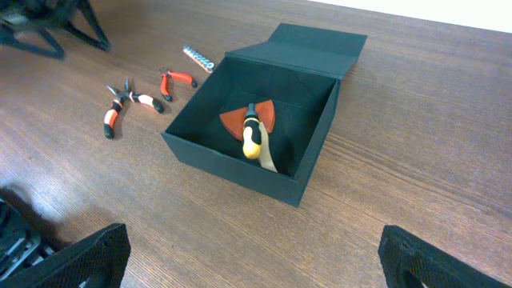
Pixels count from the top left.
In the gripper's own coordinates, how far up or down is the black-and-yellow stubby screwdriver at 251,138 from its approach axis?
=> down: 7.9cm
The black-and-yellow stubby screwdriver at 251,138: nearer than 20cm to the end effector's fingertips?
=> nope
